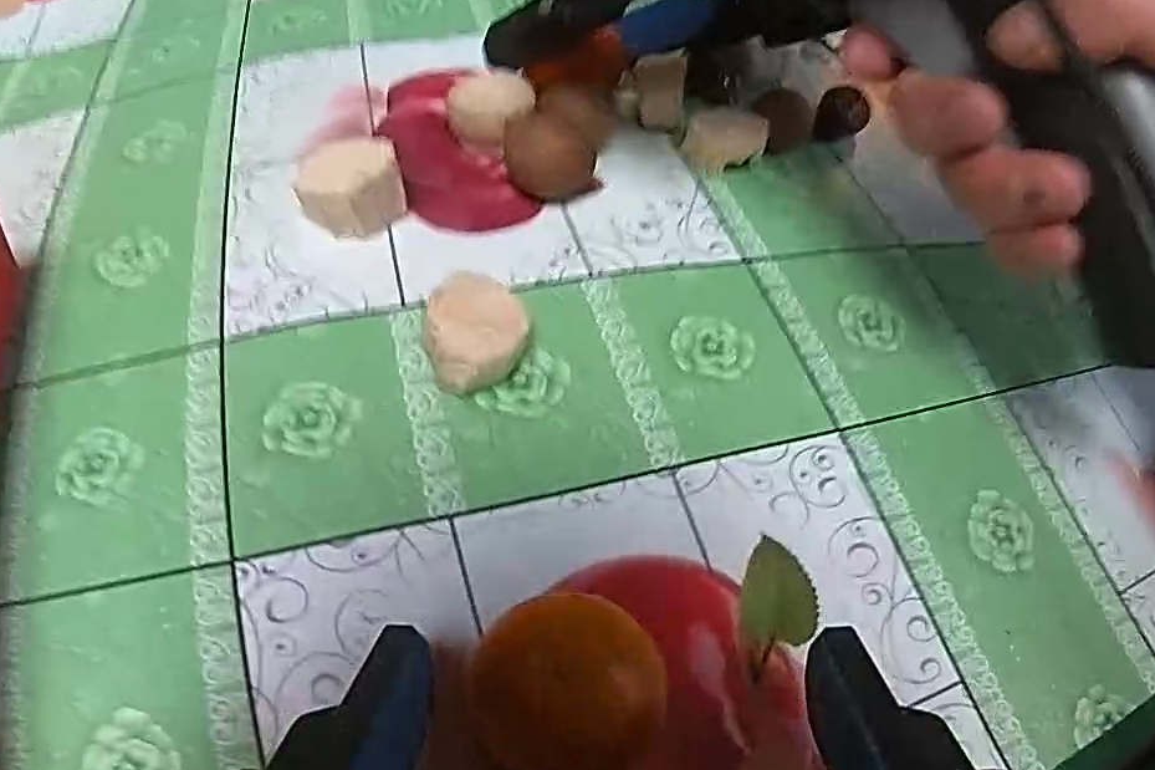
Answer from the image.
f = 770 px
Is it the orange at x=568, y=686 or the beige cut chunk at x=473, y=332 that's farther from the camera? The beige cut chunk
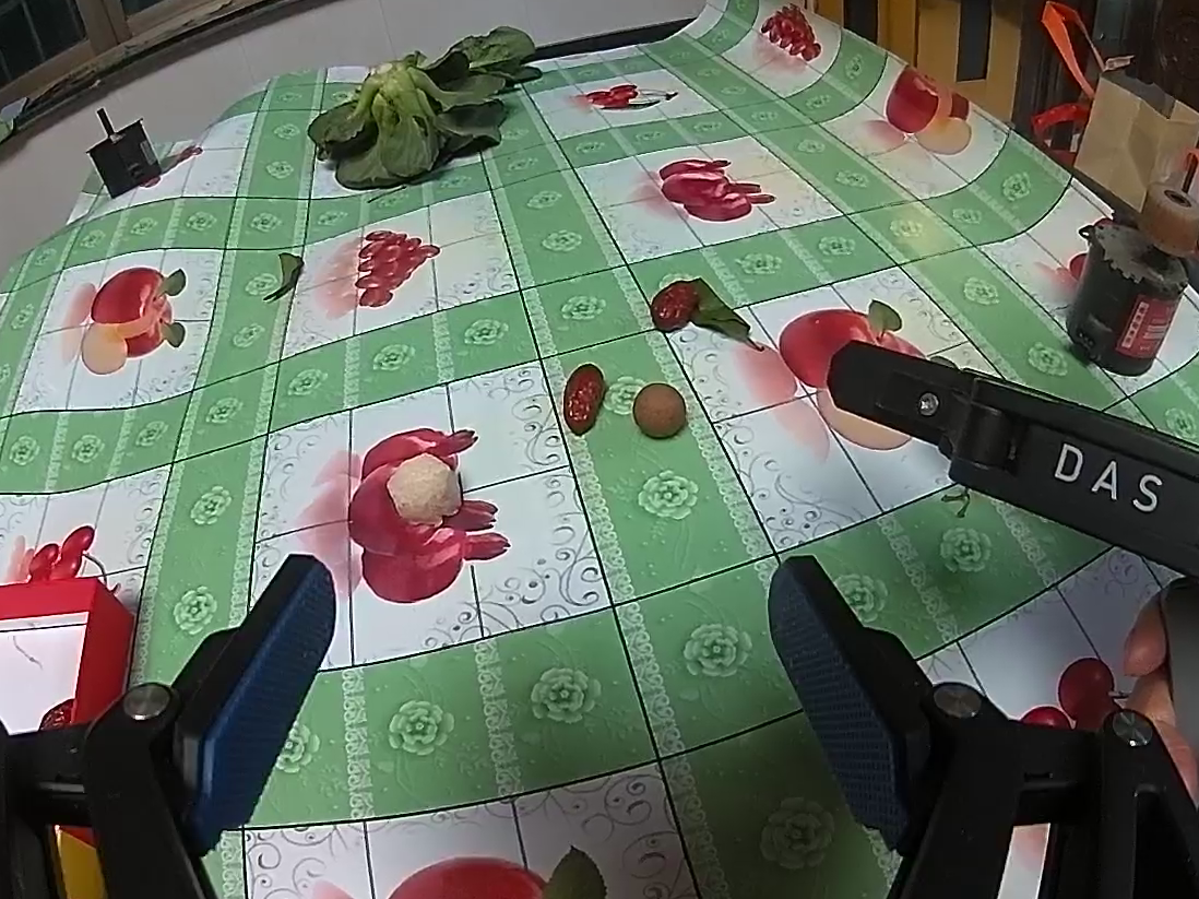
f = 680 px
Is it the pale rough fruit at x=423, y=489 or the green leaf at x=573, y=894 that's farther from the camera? The pale rough fruit
